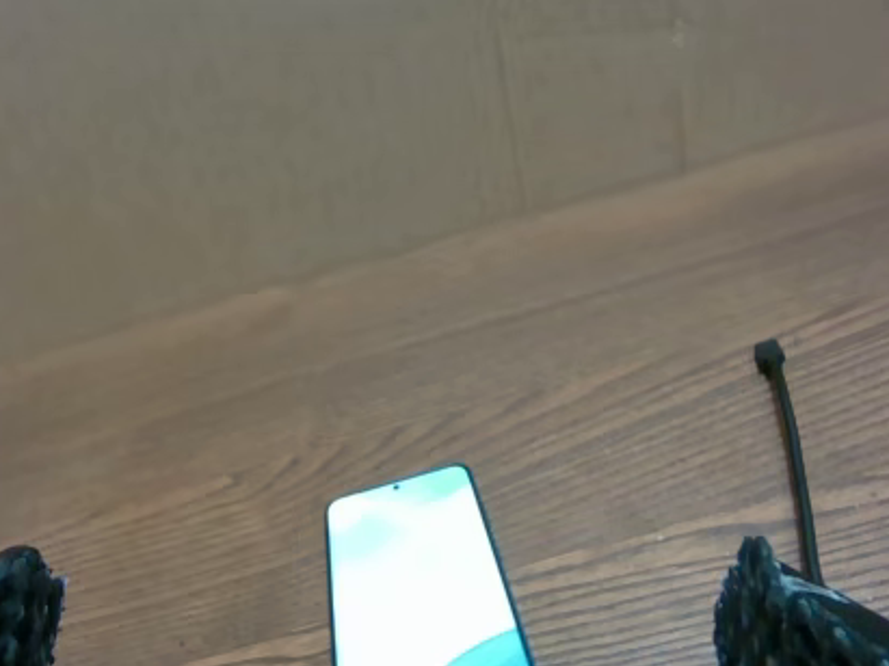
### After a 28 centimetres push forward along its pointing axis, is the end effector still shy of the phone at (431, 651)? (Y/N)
N.

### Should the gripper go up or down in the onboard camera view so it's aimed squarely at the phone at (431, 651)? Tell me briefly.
Down from the camera's view.

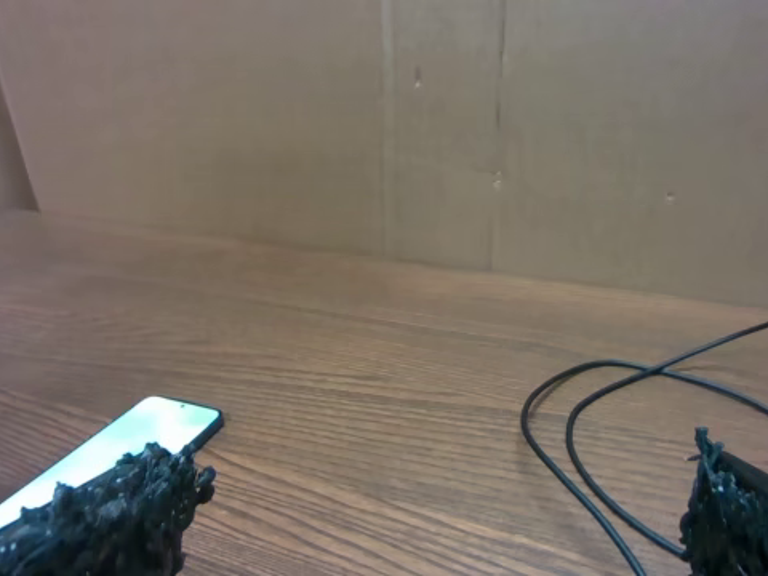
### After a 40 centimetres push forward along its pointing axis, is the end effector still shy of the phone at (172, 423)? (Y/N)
N.

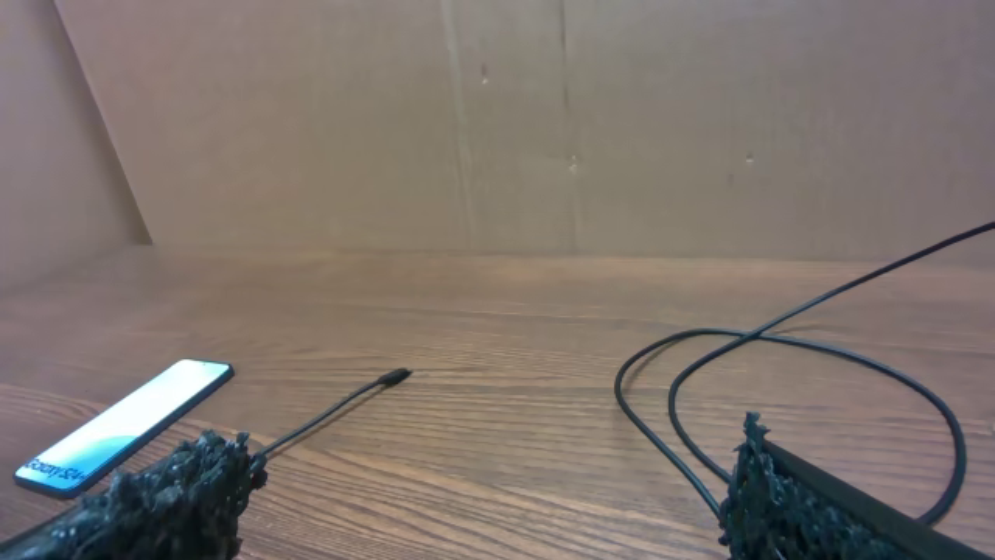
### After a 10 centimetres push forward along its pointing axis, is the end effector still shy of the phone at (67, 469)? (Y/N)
Y.

